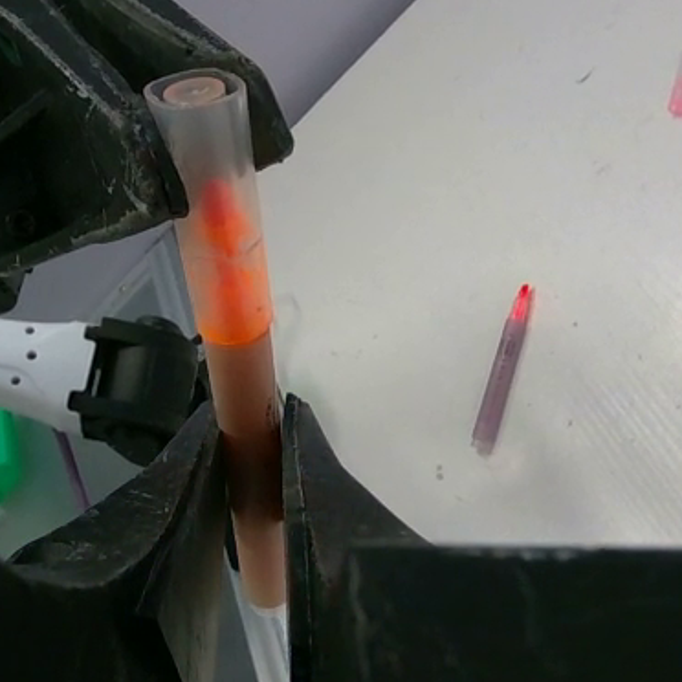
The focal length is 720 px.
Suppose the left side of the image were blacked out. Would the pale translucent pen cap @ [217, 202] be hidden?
yes
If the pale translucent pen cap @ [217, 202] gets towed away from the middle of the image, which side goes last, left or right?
right
